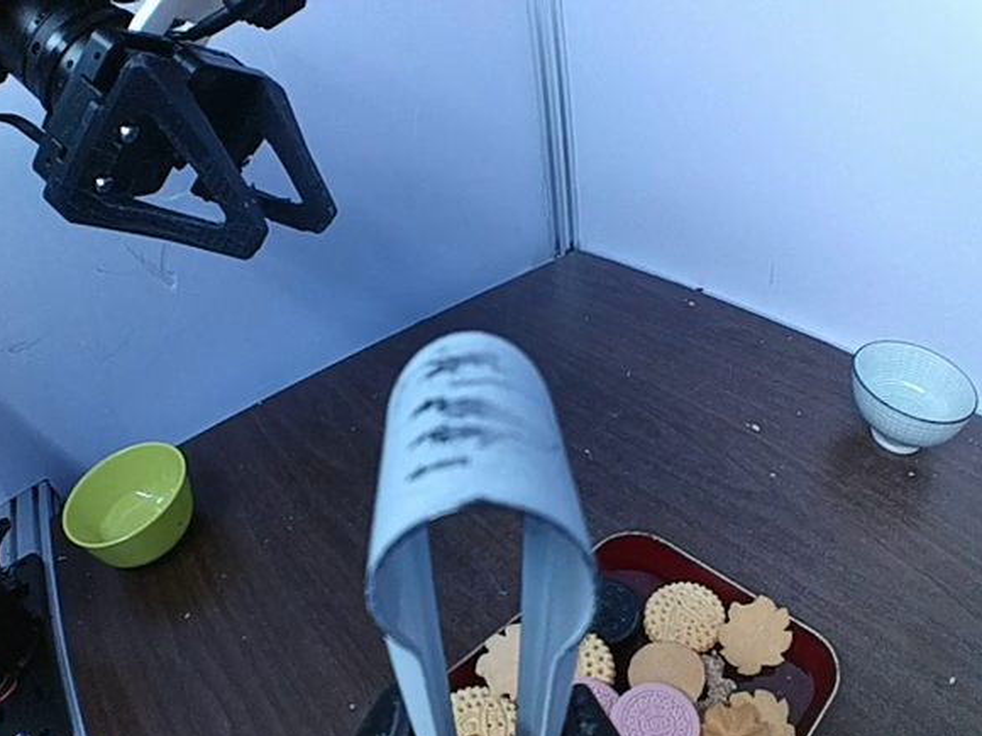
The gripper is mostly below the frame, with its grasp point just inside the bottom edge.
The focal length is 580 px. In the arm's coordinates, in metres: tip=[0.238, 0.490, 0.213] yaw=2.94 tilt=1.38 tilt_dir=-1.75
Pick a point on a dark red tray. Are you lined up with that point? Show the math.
Dark red tray: at (642, 559)
Where the gripper would land if lowered straight down: (488, 709)
Gap right in the image ≈ 0.074 m
Gap up in the image ≈ 0.176 m
Image right, in the arm's axes = (cos(yaw), sin(yaw)) = (cos(2.94), sin(2.94)) = (-0.980, 0.200)
Image up, in the arm's axes = (-sin(yaw), cos(yaw)) = (-0.200, -0.980)
Move = gap right × image right + gap up × image up = 0.074 × (-0.980, 0.200) + 0.176 × (-0.200, -0.980) = (-0.108, -0.158) m
New position = tip + move = (0.238, 0.490) + (-0.108, -0.158) = (0.130, 0.332) m
Distance to move = √((-0.108)² + (-0.158)²) = 0.191 m
Lined up (within 0.02 m)? 0.191 ≥ 0.02, so no
